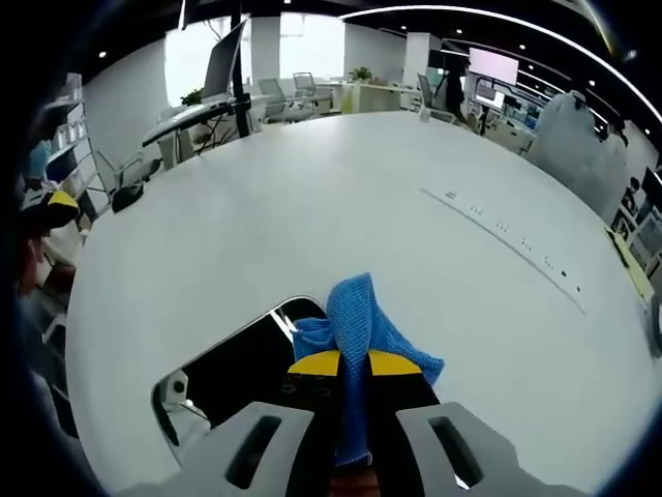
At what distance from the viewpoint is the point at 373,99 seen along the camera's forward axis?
306.2cm

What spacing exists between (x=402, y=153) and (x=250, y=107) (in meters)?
0.549

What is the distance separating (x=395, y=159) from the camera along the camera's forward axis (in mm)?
352

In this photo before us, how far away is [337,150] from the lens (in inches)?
14.73

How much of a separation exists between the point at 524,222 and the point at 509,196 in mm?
77

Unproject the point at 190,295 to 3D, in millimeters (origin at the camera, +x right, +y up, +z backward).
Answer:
(-137, -37, -158)

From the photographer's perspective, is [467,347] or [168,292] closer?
[467,347]

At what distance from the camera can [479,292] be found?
0.167m

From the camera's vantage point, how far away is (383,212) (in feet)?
0.788

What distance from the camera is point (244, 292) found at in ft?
0.540

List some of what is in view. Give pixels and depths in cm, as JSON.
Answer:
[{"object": "blue cloth", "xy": [357, 321], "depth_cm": 11.5}, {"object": "white tabletop", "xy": [341, 197], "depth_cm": 26.0}]

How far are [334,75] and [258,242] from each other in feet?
17.535

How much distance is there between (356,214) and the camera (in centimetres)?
23.6

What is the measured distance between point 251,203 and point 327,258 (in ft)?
0.446

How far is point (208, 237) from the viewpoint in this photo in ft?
0.688

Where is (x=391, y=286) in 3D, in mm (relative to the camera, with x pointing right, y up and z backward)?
(39, -26, -173)

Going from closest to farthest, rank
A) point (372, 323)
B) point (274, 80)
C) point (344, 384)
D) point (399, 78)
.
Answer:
1. point (344, 384)
2. point (372, 323)
3. point (274, 80)
4. point (399, 78)

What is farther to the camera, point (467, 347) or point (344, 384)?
point (467, 347)
